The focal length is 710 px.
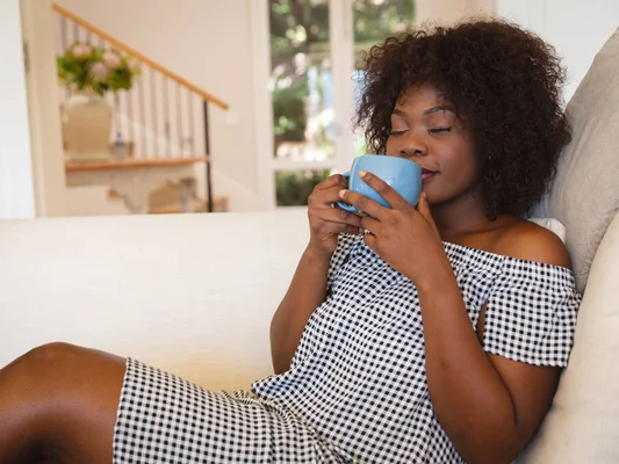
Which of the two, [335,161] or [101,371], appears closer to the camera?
[101,371]

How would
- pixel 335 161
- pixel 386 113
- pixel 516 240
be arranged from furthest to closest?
1. pixel 335 161
2. pixel 386 113
3. pixel 516 240

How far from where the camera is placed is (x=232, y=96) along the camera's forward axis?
21.8 ft

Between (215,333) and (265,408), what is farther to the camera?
(215,333)

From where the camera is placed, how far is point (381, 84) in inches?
54.2

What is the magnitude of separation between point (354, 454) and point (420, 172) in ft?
1.44

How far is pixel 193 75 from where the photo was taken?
674 centimetres

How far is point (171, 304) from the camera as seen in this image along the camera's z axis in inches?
61.8

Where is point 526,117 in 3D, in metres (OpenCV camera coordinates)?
(0.36, -0.19, 1.19)

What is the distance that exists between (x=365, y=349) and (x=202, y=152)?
600 cm

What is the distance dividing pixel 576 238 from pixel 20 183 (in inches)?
62.9

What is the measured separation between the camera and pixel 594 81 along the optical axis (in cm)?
122

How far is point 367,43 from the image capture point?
6353 mm

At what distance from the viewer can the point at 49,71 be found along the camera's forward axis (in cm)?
242

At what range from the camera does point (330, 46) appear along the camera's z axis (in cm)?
639

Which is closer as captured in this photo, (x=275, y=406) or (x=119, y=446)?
(x=119, y=446)

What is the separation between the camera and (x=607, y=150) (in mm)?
1101

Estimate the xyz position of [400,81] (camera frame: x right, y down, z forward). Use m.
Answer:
(0.16, -0.27, 1.29)

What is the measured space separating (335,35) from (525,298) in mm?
5635

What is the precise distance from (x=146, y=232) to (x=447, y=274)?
2.70 ft

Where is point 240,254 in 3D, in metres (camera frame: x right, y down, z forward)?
(-0.15, 0.05, 1.58)

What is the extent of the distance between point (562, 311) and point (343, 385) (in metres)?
0.35

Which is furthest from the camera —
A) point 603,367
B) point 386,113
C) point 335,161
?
point 335,161
